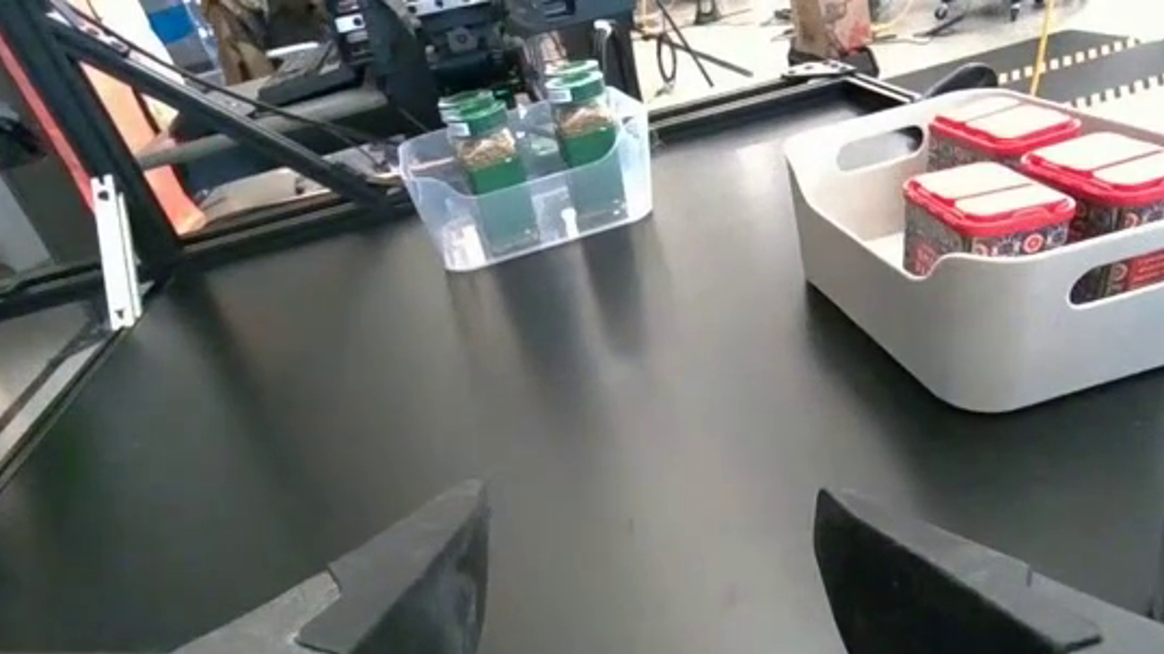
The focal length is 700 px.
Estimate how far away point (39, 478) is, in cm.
43.9
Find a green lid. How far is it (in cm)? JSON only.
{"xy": [577, 87], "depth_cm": 52.2}
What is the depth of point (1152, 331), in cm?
29.8
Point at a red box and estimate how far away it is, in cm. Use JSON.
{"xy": [981, 212], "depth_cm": 28.6}
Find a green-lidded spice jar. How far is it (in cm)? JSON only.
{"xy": [482, 139], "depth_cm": 52.1}
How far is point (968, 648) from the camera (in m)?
0.071
